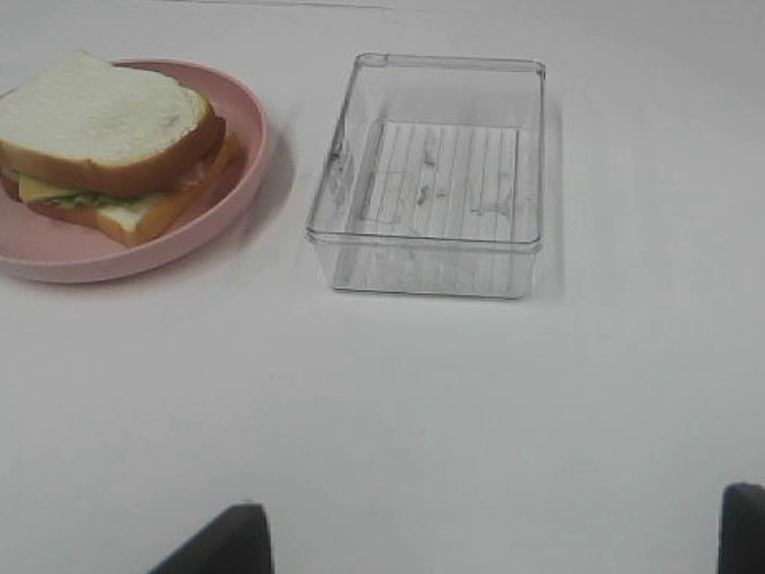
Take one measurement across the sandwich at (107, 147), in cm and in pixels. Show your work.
True size ≈ 13.3 cm
Endpoints: (39, 76), (175, 218)
Apparent size = √((175 − 39)² + (218 − 76)²) = 197 px
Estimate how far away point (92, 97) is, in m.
0.508
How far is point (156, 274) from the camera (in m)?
0.487
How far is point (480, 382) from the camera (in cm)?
43.8
